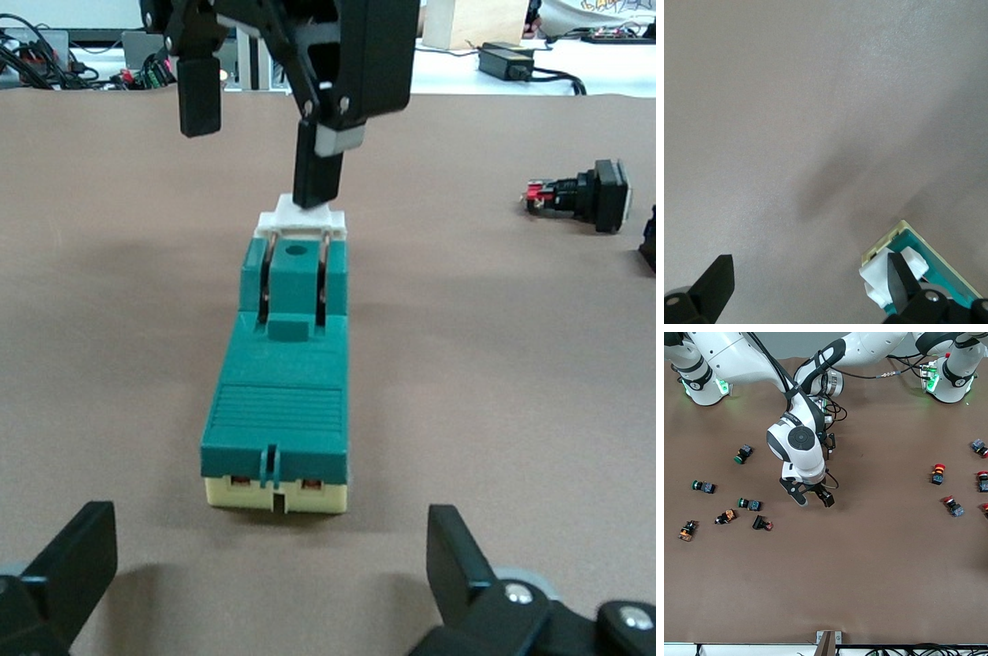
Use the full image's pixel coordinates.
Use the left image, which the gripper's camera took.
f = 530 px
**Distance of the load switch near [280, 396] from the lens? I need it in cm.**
Somewhere near 16.7 cm.

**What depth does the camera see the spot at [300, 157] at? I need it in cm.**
I'd estimate 22.7 cm.

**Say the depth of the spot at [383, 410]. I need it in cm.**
The depth is 20.7 cm.

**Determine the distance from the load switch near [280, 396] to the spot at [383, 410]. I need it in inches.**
Close to 2.1 in.

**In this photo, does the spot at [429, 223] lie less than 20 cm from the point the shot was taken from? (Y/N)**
N.

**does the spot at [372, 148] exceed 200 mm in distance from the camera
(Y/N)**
Y.

